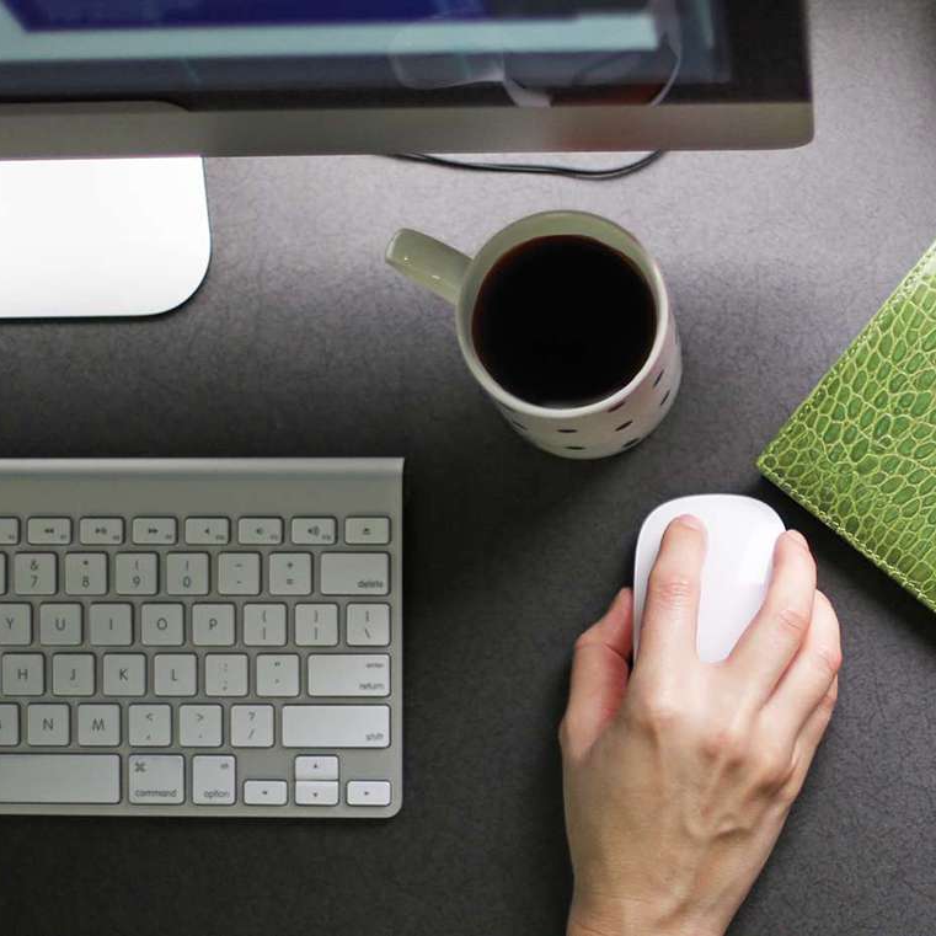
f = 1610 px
Query: Range to the wireless keyboard?
Result: 61.2 cm.
Query: Under 41 cm from the camera, the point at (401, 729)? Yes or no?
Result: No.
Query: How far back from the lens is the white ceramic mug?
Result: 54.3 cm.
